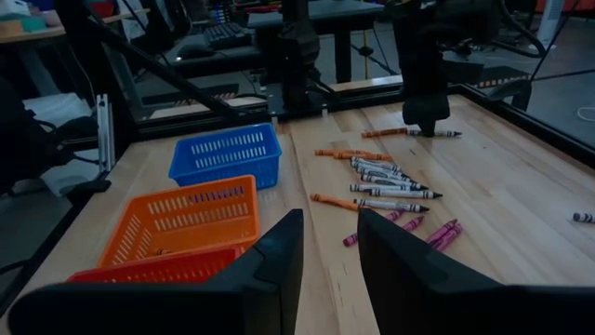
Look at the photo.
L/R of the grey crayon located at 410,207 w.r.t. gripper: Right.
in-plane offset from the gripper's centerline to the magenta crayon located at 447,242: Right: 14.6 cm; down: 13.1 cm.
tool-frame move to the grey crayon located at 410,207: Right: 12.4 cm; down: 12.1 cm; forward: 23.7 cm.
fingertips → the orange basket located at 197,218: 31.2 cm.
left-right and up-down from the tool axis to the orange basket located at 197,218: Left: 14.2 cm; down: 13.8 cm.
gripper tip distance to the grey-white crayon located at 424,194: 31.9 cm.
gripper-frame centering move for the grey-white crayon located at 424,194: Right: 14.9 cm; down: 11.4 cm.
